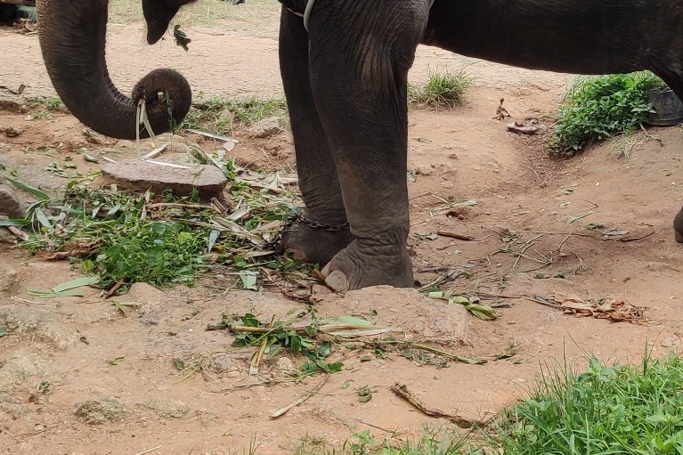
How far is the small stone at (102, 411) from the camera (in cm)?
425.0
